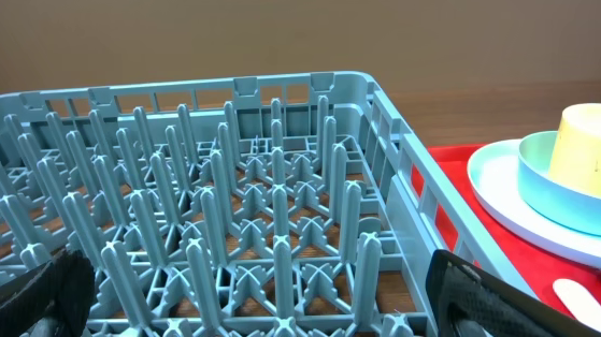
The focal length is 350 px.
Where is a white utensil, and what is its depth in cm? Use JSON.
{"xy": [581, 304], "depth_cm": 24.2}
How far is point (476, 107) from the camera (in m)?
0.533
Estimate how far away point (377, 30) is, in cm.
54.8
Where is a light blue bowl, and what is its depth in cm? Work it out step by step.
Location: (574, 208)
Endpoints: (522, 140), (586, 232)
Apparent size = sqrt((586 - 522)^2 + (232 - 140)^2) = 112 px
Real size ≈ 9.8 cm
Depth = focal length * real size / apparent size = 350 * 9.8 / 112 = 30.6 cm
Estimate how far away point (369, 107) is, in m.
0.389
